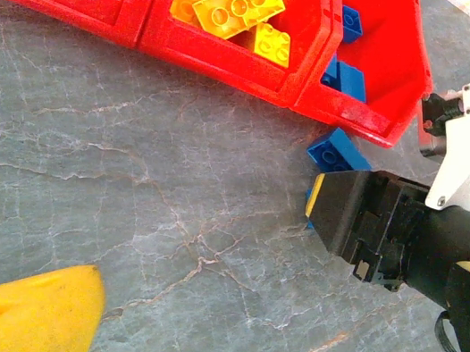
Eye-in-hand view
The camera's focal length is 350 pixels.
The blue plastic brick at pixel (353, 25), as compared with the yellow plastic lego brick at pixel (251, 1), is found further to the right in the image.
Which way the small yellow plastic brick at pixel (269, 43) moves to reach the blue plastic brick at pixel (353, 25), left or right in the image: right.
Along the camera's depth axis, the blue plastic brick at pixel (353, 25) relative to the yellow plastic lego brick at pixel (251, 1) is farther.
